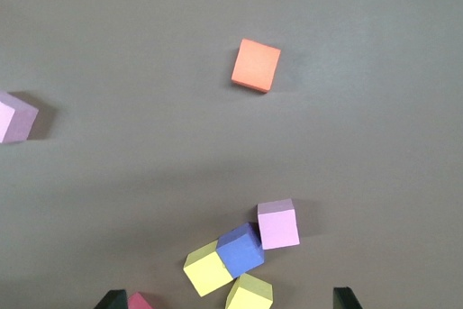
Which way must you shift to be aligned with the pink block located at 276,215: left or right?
right

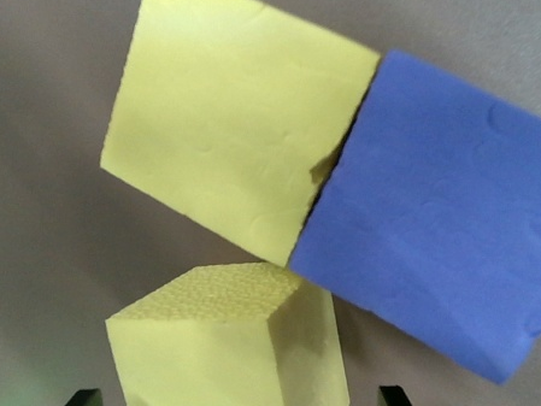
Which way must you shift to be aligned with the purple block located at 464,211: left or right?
right

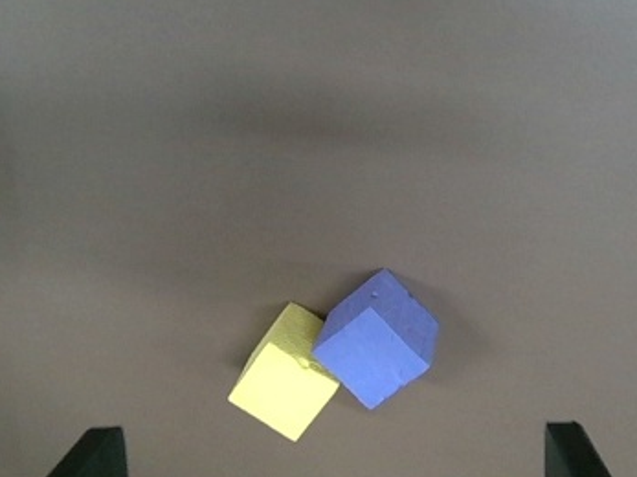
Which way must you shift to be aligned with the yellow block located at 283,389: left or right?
left

